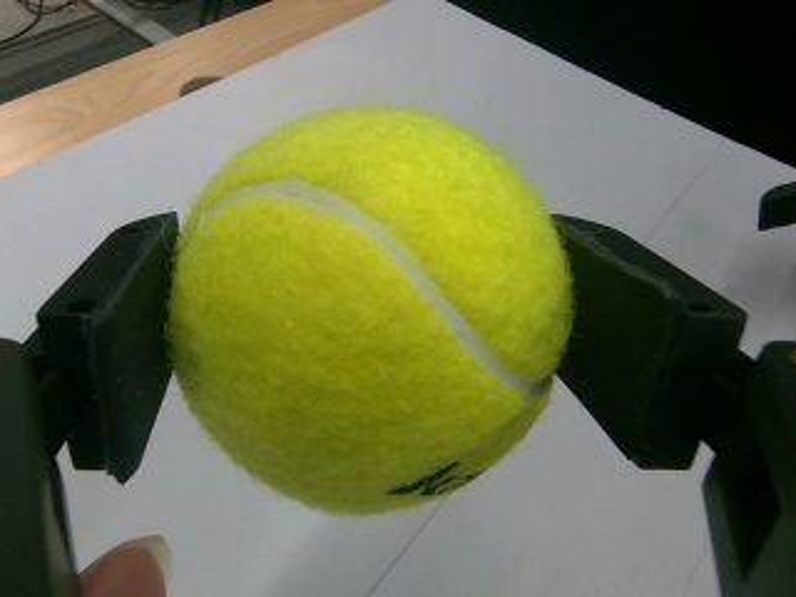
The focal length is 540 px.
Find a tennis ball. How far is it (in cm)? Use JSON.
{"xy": [371, 302], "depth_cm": 7.5}
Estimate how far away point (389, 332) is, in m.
0.076
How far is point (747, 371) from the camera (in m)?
0.076
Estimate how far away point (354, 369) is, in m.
0.077
